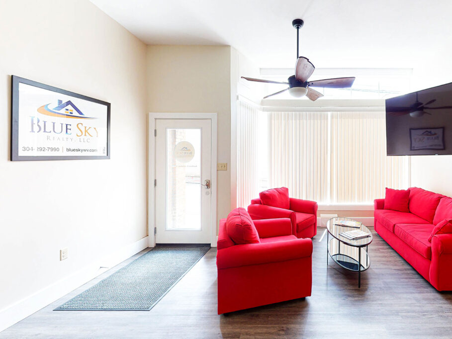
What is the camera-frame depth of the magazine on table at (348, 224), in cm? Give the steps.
Edges: (335, 223), (361, 225)
Physical span parallel to the image plane ≈ 34.9 cm
Span in the image = √((361 − 335)² + (225 − 223)²) = 26 px
Focal length ≈ 230 px
Depth = focal length × physical span ÷ span in the image = 230 × 34.9 ÷ 26 = 308.7 cm
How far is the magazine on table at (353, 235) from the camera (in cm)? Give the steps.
Edges: (339, 233), (370, 236)
Physical span parallel to the image plane ≈ 37.3 cm
Span in the image = √((370 − 339)² + (236 − 233)²) = 31 px
Depth = focal length × physical span ÷ span in the image = 230 × 37.3 ÷ 31 = 276.7 cm
